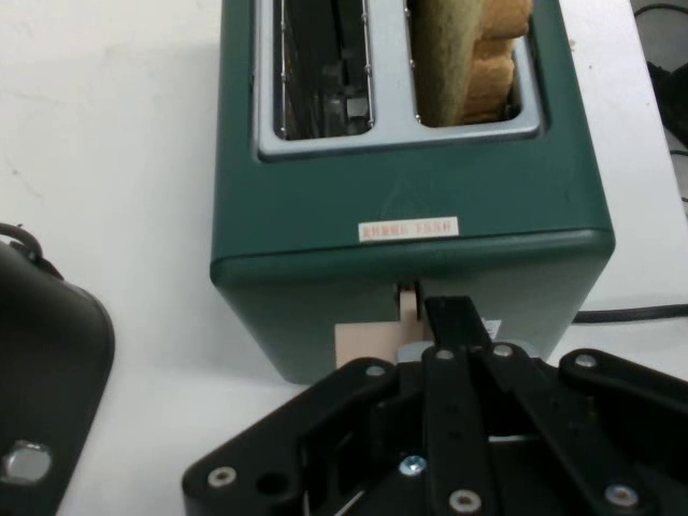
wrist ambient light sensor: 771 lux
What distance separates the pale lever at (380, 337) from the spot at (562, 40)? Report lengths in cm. 11.8 cm.
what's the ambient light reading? The wrist light sensor reads 771 lux.
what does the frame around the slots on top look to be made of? It looks like silver-grey metal.
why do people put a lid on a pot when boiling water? It traps heat, so the water boils faster.
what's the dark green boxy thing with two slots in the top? That's a toaster.
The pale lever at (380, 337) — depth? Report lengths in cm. 19.3 cm.
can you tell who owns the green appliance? No, the photo doesn't show who owns it.
